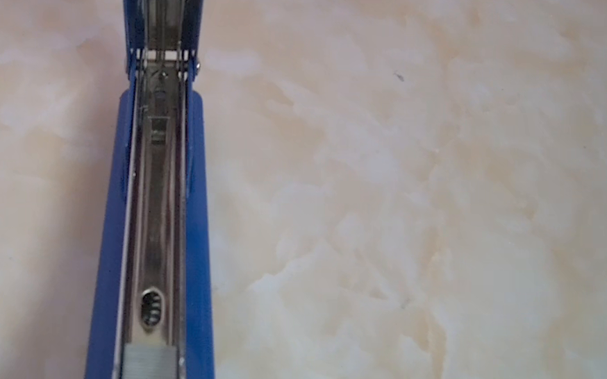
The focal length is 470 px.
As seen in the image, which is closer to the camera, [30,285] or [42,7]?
[30,285]

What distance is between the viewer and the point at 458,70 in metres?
0.27

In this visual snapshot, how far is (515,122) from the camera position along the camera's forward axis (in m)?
0.27

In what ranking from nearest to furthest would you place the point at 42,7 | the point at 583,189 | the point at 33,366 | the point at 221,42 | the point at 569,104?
1. the point at 33,366
2. the point at 42,7
3. the point at 221,42
4. the point at 583,189
5. the point at 569,104

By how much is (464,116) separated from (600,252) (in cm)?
7.4

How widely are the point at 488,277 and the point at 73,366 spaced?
0.529 ft

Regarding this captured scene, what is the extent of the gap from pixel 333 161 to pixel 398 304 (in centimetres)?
5.8

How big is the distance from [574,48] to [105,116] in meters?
0.26

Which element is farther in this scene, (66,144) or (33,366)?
(66,144)

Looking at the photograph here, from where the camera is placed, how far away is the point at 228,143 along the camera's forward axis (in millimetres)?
189

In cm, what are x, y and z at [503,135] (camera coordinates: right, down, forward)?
(8.4, -2.2, 25.7)

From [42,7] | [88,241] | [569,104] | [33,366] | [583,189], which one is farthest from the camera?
[569,104]

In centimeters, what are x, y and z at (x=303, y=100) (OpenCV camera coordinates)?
(-0.3, -3.6, 21.6)

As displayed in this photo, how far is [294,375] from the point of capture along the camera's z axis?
0.16 metres

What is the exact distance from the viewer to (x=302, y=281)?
176mm

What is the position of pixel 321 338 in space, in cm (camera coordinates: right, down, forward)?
(0.5, 4.8, 16.9)

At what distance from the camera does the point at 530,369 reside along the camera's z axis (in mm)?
201

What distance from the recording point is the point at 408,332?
18.6 cm

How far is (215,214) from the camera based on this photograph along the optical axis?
0.564 feet

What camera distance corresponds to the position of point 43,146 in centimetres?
15.2

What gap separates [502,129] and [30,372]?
0.748 ft

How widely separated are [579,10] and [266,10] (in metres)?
0.19

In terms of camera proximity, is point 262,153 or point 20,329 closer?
point 20,329
